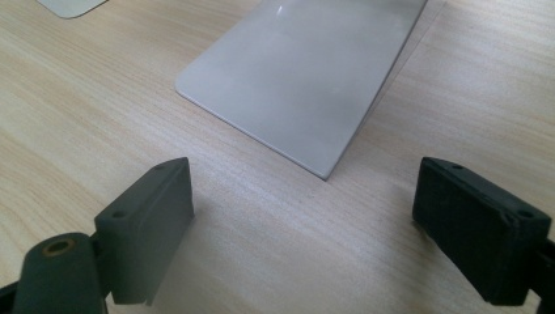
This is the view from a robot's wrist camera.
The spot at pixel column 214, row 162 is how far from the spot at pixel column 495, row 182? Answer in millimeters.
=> 109mm
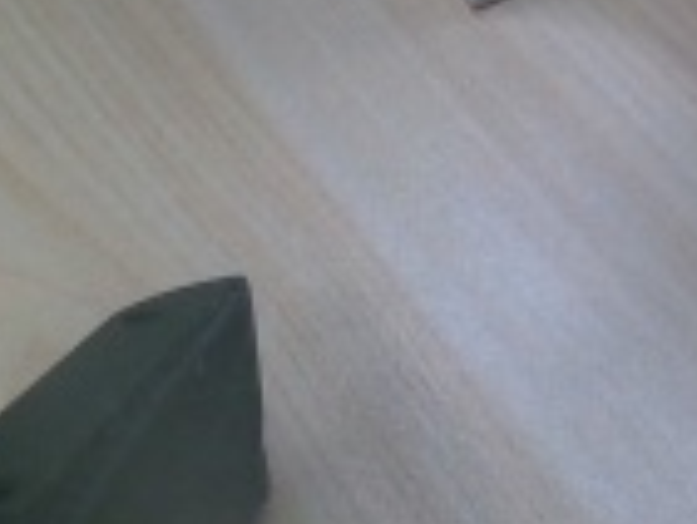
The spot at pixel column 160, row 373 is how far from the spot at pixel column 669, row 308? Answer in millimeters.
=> 55mm
